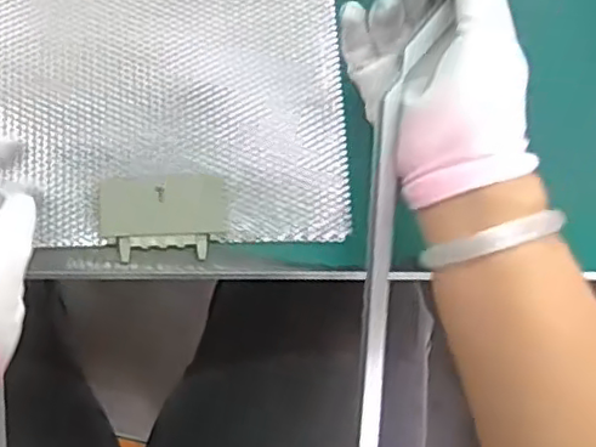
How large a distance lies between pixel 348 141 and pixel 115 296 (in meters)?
0.745

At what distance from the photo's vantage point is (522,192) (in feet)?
1.371

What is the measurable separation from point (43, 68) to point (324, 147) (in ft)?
0.671

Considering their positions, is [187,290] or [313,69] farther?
[187,290]

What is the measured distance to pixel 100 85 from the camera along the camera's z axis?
50.7cm

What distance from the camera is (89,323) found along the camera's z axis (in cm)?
117.0

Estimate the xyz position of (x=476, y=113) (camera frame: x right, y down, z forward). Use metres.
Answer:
(0.092, -0.057, 0.417)

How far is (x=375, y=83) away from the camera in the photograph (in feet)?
1.553

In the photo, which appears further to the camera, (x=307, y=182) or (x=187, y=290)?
(x=187, y=290)

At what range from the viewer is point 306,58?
0.534 m

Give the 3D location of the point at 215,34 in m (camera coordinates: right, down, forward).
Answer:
(-0.062, -0.136, 0.534)

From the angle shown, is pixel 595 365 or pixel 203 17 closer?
pixel 595 365

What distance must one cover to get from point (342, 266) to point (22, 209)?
0.226 m

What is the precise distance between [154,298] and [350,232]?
0.700 meters

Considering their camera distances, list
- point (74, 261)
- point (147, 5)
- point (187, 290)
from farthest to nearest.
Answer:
point (187, 290)
point (147, 5)
point (74, 261)

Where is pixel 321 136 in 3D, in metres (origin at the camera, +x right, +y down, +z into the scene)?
(0.013, -0.059, 0.519)

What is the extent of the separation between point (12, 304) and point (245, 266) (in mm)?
175

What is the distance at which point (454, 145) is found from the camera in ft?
1.362

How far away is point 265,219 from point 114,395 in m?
0.766

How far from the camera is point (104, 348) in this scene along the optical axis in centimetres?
116.4

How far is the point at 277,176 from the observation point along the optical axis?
0.509 m

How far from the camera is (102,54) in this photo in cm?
51.3

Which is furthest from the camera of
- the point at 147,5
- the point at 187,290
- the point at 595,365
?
the point at 187,290
